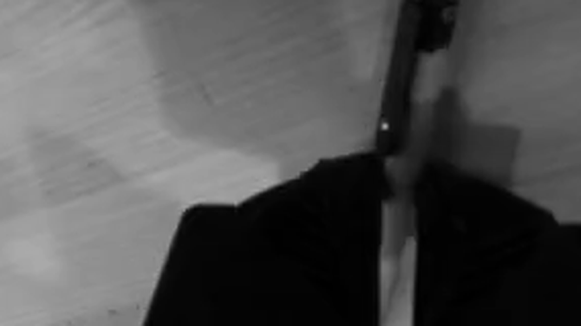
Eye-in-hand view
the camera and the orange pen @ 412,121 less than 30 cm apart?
Yes.

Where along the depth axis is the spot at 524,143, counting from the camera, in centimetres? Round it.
About 19 cm.

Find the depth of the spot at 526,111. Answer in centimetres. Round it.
About 18 cm.

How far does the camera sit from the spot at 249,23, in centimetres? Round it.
About 18 cm.

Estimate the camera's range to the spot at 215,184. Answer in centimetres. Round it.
About 22 cm.

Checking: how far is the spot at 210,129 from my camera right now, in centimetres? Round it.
About 21 cm.

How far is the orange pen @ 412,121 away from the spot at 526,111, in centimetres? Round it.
About 3 cm.

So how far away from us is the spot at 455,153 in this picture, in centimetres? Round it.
About 19 cm.

